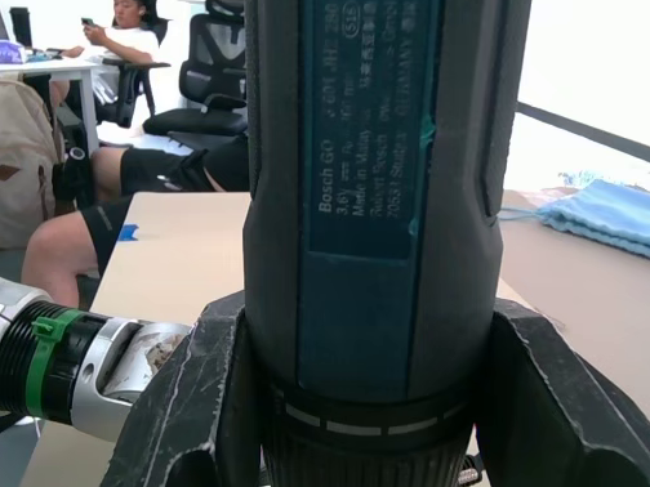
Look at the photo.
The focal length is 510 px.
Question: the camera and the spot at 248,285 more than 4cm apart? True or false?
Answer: true

